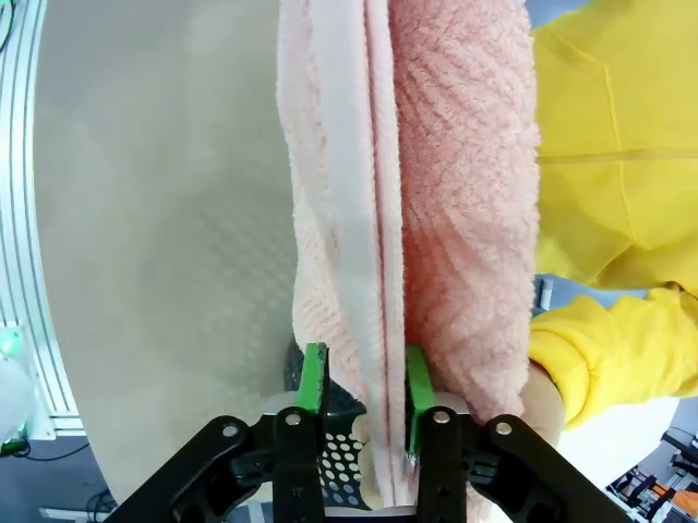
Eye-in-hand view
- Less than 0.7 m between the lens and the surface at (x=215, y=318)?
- Yes
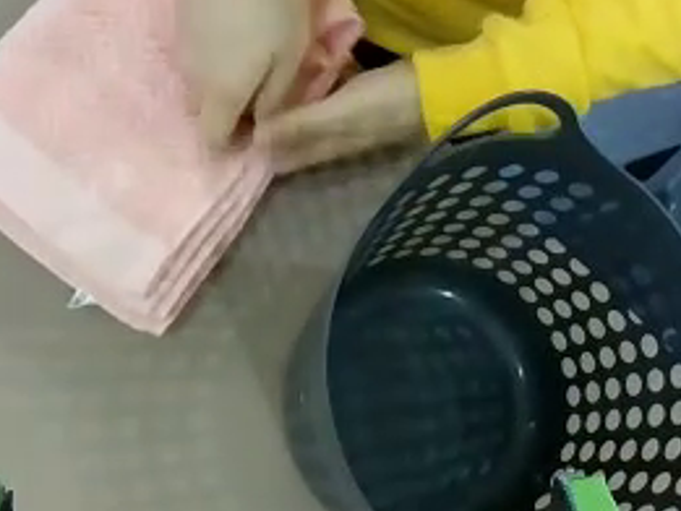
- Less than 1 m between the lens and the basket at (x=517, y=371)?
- Yes
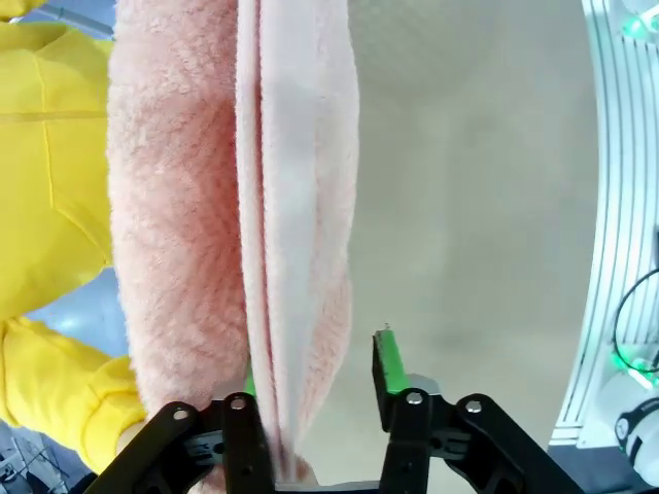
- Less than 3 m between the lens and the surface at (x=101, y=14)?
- Yes
